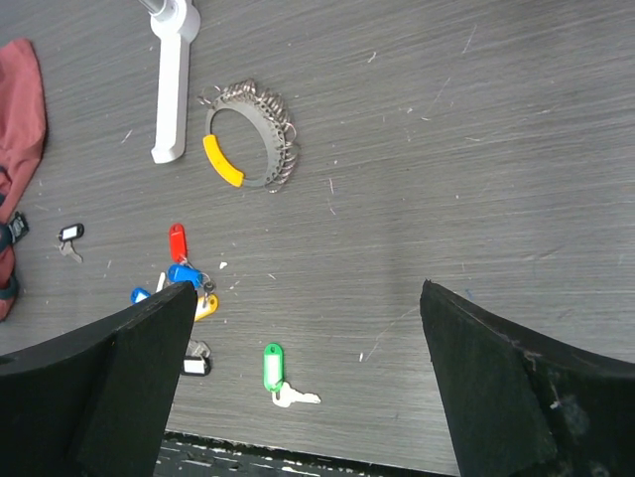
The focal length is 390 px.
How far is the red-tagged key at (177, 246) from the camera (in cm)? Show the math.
True span ≈ 4.8 cm
Edge pixels: (175, 224), (180, 262)
Span in pixels = √((180 − 175)² + (262 − 224)²) = 38 px
Distance from the camera = focal length × true span / span in pixels = 390 × 4.8 / 38 = 49.3 cm
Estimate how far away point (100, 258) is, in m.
0.522
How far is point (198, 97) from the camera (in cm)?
47.7
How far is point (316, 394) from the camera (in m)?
0.384
